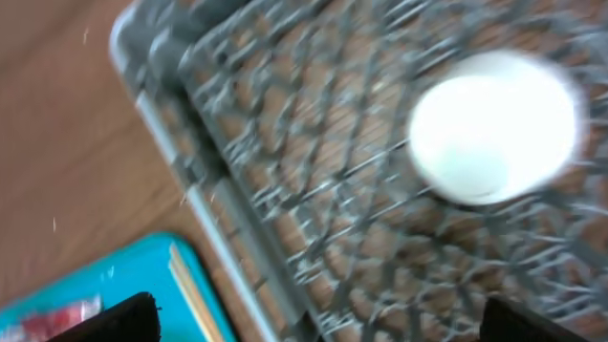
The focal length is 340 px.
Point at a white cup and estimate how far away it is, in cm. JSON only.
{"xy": [497, 121], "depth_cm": 22.8}
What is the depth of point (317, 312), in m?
0.37
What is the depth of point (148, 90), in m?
0.31
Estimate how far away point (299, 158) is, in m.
0.37
